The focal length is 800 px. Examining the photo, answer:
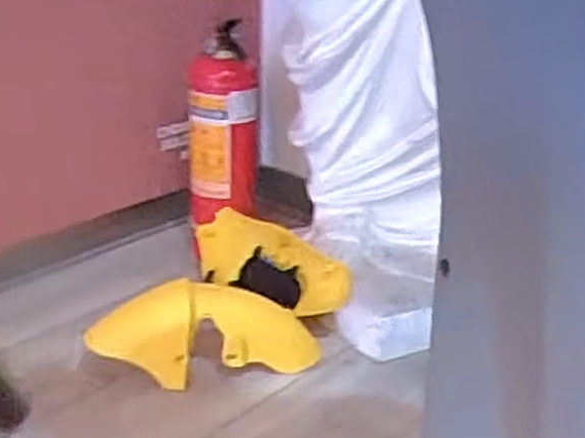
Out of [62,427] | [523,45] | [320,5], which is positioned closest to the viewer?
[523,45]

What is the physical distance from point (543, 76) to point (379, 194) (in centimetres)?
97.6

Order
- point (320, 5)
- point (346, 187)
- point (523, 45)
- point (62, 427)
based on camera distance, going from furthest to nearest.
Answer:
point (346, 187)
point (320, 5)
point (62, 427)
point (523, 45)

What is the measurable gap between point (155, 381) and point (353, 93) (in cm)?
58.7

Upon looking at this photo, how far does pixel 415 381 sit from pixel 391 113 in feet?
1.588

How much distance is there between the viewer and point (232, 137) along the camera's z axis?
144.5cm

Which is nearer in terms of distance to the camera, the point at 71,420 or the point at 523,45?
the point at 523,45

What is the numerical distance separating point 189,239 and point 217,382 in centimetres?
42.4

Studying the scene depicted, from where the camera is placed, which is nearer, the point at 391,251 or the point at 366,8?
the point at 366,8

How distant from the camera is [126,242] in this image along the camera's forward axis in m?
1.531

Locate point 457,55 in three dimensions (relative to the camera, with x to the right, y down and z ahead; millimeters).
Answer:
(97, -97, 473)

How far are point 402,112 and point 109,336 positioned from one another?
665 millimetres

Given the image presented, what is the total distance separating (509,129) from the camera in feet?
1.539

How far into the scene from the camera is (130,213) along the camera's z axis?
1530mm

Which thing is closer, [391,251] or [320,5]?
[320,5]

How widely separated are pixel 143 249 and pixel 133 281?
6.7 centimetres

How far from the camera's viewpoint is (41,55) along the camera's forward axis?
1642 millimetres

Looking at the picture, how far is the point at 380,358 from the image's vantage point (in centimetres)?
126.6

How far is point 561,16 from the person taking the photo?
1.388 feet

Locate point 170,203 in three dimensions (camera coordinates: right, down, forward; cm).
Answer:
(-23.1, -3.0, 152.0)

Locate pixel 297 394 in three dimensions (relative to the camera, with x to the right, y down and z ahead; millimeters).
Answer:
(8, 262, 1200)

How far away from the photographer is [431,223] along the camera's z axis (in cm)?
143.5

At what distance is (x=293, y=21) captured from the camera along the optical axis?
4.054 ft
